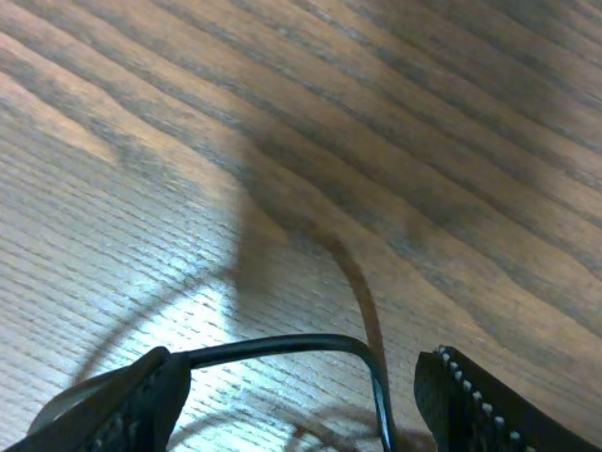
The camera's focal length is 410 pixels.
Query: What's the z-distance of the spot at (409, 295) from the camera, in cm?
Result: Depth: 13.3 centimeters.
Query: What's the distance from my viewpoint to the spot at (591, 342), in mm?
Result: The camera is 135 millimeters from the spot at (591, 342).
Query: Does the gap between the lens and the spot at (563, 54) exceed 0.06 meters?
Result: Yes
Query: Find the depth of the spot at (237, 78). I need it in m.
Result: 0.126 meters.
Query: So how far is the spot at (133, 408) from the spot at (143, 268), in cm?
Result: It comes to 6.4 centimeters.
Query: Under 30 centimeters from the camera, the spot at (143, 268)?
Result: Yes
